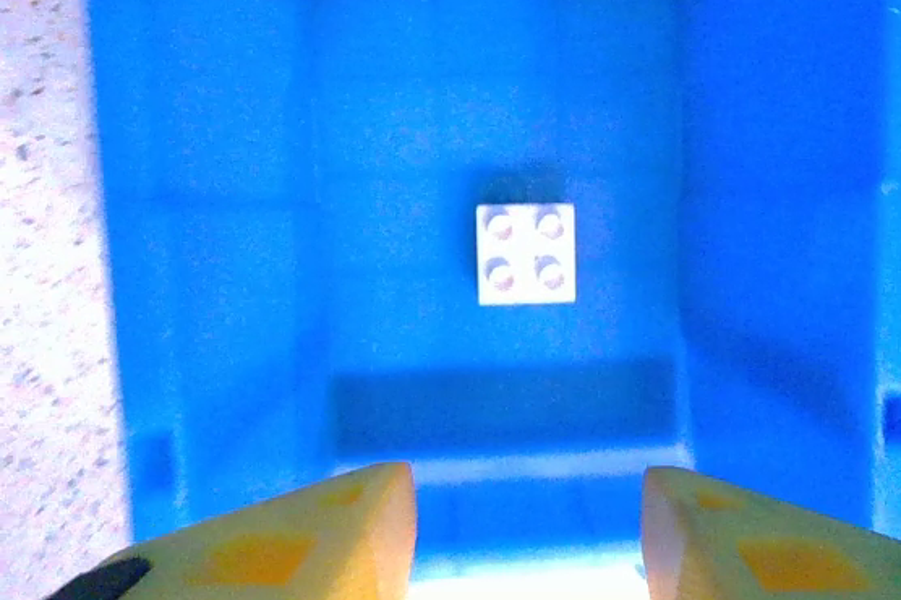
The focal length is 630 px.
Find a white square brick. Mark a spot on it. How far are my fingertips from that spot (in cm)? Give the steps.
Where the fingertips would meet: pixel (527, 498), depth: about 9.3 cm
White square brick: pixel (524, 242), depth: about 20.3 cm
Forward = object depth - fingertip depth = 20.3 - 9.3 = 11.0 cm
Right of the fingertips: about 0.1 cm
Down from the fingertips: about -4.2 cm
Total distance = sqrt(forward^2 + right^2 + down^2) = sqrt(11.0^2 + 0.1^2 + (-4.2)^2) = 11.8 cm
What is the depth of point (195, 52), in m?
0.129
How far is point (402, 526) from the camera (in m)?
0.085
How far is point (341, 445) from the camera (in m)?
0.225
